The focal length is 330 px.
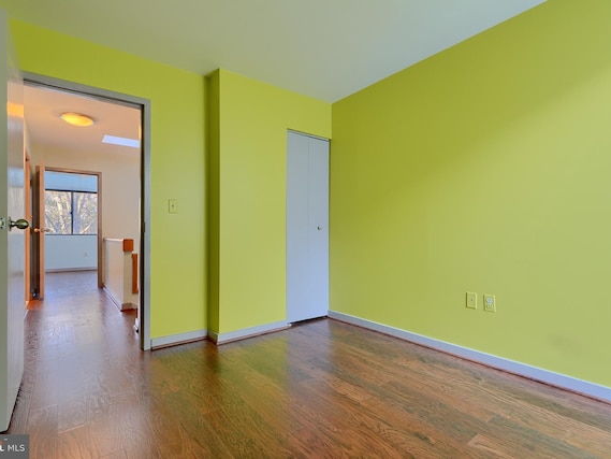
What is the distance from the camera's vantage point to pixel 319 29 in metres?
2.28

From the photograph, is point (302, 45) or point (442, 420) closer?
point (442, 420)

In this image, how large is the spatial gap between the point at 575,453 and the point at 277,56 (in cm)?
299

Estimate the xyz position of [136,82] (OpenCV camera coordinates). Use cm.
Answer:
(-135, -117, 257)

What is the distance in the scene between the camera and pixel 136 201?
6010mm

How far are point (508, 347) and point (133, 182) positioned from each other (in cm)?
612

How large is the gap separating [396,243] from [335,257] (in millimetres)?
817

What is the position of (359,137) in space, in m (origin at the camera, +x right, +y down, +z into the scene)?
(0.54, -0.93, 3.30)

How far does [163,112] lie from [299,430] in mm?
2527

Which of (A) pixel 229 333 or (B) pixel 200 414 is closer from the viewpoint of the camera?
(B) pixel 200 414

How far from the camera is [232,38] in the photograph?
2356mm

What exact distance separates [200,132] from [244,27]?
0.99 m

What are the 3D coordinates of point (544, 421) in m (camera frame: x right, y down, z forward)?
(1.20, 0.97, 1.67)

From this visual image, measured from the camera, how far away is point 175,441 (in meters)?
1.46

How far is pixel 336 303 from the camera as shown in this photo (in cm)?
355

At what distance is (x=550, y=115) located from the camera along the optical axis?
81.6 inches

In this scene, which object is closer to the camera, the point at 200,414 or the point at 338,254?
the point at 200,414

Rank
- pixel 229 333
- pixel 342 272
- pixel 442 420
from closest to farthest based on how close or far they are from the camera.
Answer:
1. pixel 442 420
2. pixel 229 333
3. pixel 342 272

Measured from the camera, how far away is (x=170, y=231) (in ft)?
8.95

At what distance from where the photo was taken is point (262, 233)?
308 centimetres

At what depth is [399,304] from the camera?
291cm

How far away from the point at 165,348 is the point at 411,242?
7.32ft

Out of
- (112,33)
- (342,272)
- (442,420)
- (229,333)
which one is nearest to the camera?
(442,420)
